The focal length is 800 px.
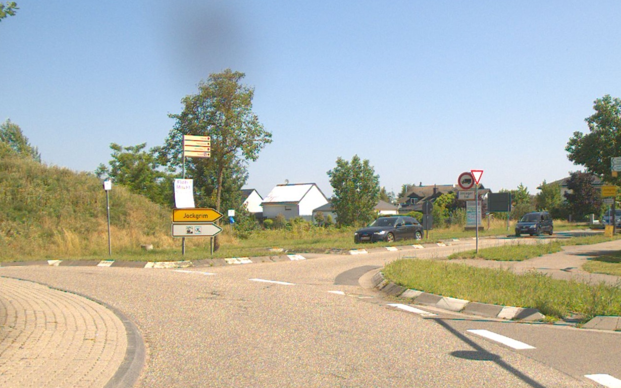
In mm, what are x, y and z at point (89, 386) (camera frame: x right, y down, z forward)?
(-1808, 1505, 6650)

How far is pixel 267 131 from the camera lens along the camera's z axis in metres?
25.3

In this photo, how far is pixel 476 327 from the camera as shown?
10514 millimetres

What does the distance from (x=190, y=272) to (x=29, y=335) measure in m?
10.9

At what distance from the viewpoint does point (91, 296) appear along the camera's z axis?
46.0 ft

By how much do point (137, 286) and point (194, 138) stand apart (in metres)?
9.36

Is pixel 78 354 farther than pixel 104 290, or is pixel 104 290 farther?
pixel 104 290

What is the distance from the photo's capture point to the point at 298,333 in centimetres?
1011

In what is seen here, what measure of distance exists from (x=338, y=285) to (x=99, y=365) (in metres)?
9.86

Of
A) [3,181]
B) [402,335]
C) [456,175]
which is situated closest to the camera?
[402,335]

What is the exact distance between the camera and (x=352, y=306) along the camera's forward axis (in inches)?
506

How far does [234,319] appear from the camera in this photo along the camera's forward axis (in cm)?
1130

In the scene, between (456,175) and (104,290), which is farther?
(456,175)

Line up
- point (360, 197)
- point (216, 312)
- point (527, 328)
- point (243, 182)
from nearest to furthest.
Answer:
1. point (527, 328)
2. point (216, 312)
3. point (243, 182)
4. point (360, 197)

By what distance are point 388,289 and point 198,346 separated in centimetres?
732

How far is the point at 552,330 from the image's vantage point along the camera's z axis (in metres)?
10.3

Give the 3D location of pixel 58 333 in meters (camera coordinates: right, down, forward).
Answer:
(-2.86, 1.51, 9.24)

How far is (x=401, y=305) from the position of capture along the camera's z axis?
13.0m

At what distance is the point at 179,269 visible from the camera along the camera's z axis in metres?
20.8

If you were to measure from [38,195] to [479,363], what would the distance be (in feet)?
111

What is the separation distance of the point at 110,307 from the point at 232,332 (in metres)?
2.67

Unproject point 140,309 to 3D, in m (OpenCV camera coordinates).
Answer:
(-2.58, 1.68, 12.31)

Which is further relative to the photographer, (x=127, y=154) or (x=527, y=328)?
(x=127, y=154)
